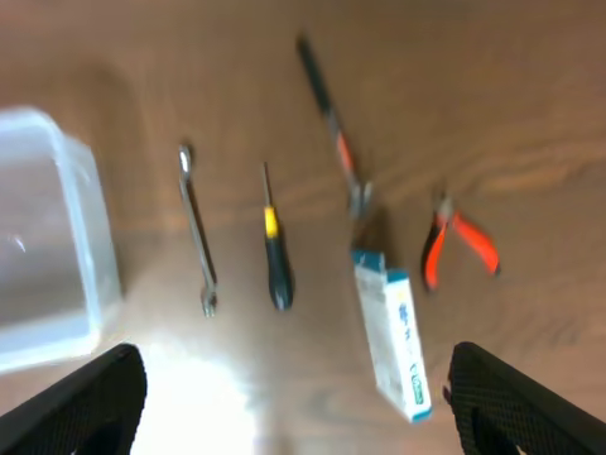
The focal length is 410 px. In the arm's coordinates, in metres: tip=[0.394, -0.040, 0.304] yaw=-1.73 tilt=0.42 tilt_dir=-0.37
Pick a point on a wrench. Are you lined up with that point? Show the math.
Wrench: pixel (196, 228)
Spot straight below the gripper: (260, 254)
Offset right in the image ~ -0.063 m
Offset up in the image ~ 0.026 m
Image right, in the arm's axes = (cos(yaw), sin(yaw)) = (cos(-1.73), sin(-1.73)) = (-0.159, -0.987)
Image up, in the arm's axes = (-sin(yaw), cos(yaw)) = (0.987, -0.159)
Move = offset right * image right + offset up * image up = -0.063 * (-0.159, -0.987) + 0.026 * (0.987, -0.159) = (0.036, 0.058) m
Goal = tip + move = (0.394, -0.040) + (0.036, 0.058) = (0.430, 0.018) m
Distance to move = sqrt(0.036**2 + 0.058**2) = 0.068 m
Lined up (within 0.02 m)? 0.068 >= 0.02, so no
